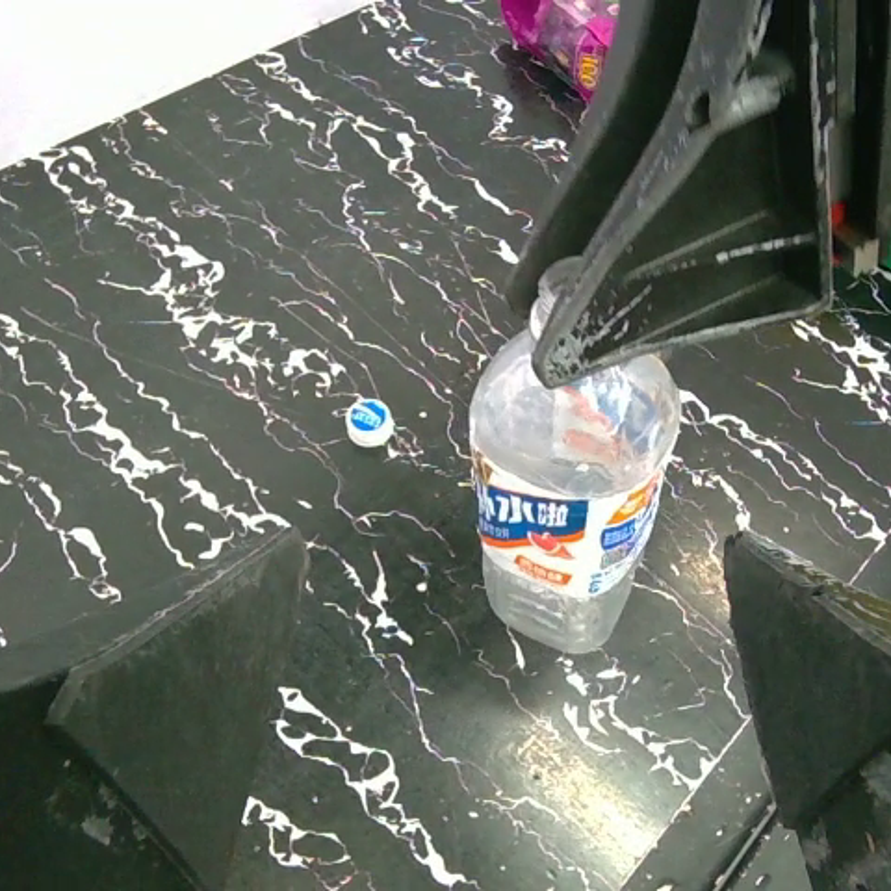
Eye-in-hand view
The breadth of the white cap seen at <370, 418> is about 3.1 cm.
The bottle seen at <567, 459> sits 23.3 cm from the camera.
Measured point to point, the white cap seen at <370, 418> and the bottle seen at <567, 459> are 28.3 cm apart.
